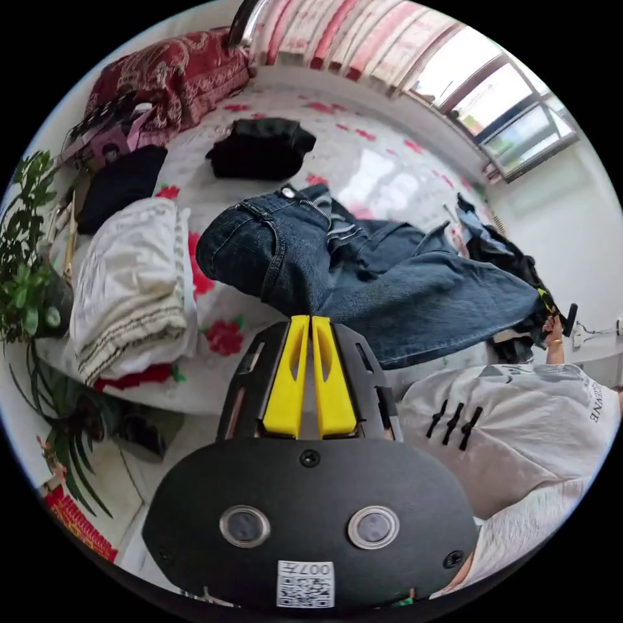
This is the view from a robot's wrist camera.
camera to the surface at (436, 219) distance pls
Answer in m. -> 0.782m.
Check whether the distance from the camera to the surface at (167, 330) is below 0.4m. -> Yes.
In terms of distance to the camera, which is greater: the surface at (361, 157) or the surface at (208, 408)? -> The surface at (361, 157).
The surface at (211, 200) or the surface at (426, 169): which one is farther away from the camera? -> The surface at (426, 169).
